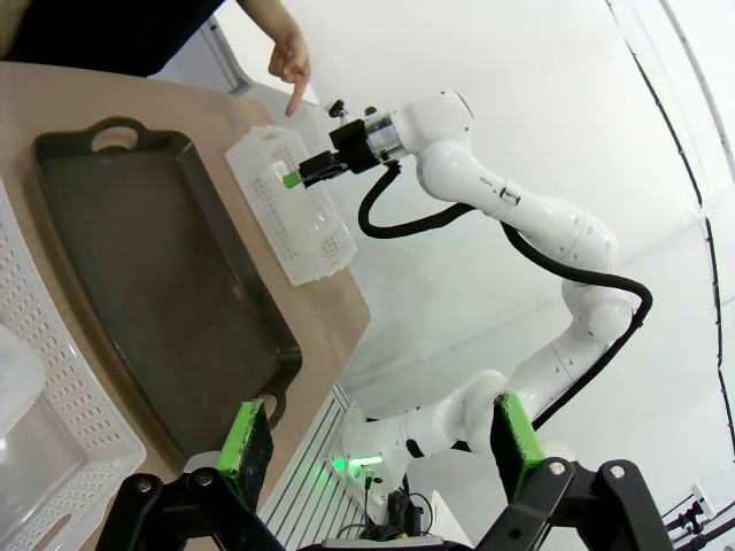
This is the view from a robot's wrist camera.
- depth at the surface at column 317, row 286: 0.811 metres
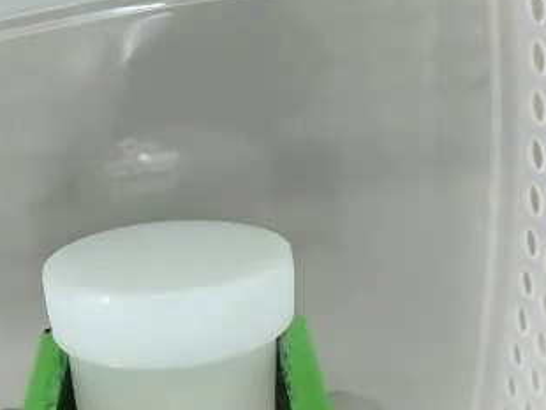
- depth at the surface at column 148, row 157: 0.151 metres
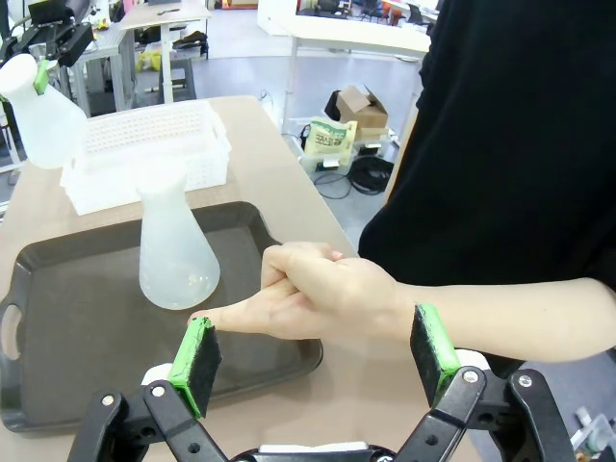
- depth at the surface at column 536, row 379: 0.080 metres
